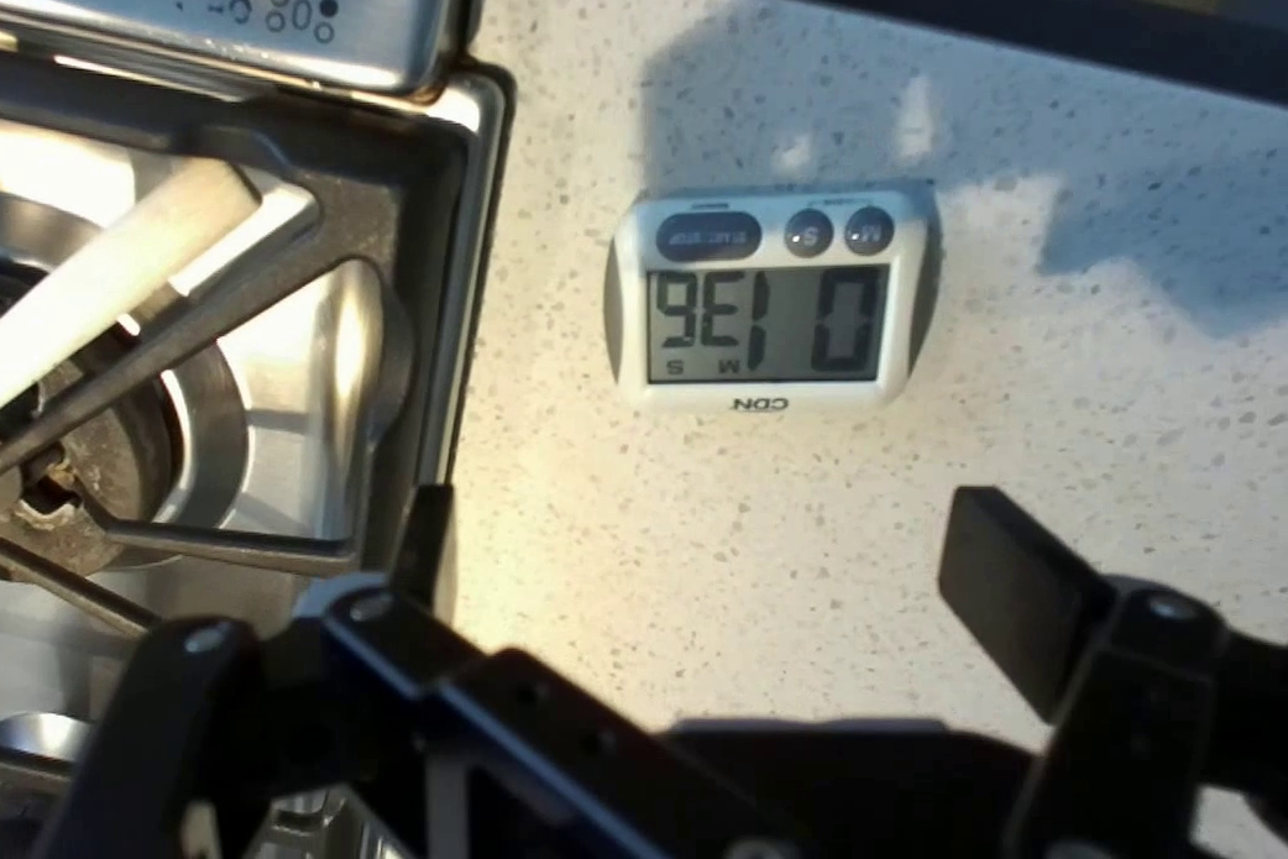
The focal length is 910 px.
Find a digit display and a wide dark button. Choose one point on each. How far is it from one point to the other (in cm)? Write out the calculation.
Digit display: pixel (765, 325), depth ≈ 23.9 cm
Wide dark button: pixel (710, 236), depth ≈ 23.1 cm
Offset across the image ≈ 2.7 cm
Depth offset = 23.9 − 23.1 = 0.8 cm
Distance = √(offset across the image² + depth offset²) = √(2.7² + 0.8²) = 2.8 cm
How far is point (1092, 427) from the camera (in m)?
0.262
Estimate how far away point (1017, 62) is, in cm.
22.0
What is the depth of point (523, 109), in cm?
23.7
